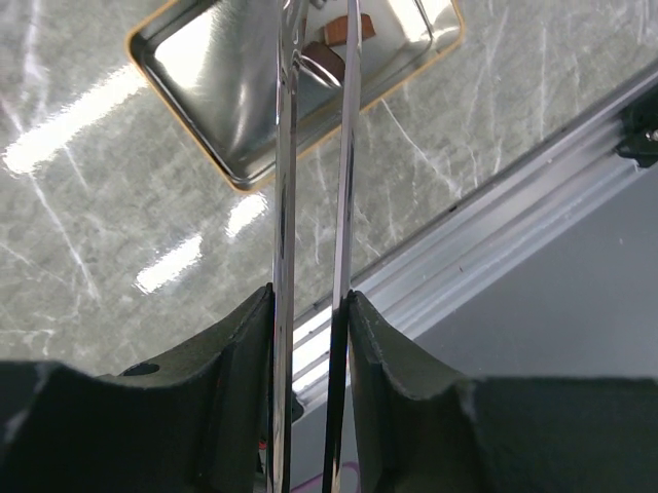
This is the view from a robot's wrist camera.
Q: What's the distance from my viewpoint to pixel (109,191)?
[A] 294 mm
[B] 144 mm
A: [A] 294 mm
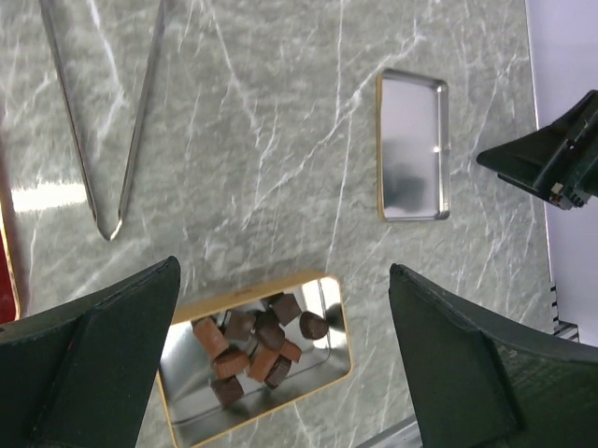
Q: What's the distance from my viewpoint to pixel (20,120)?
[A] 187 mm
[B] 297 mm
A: [B] 297 mm
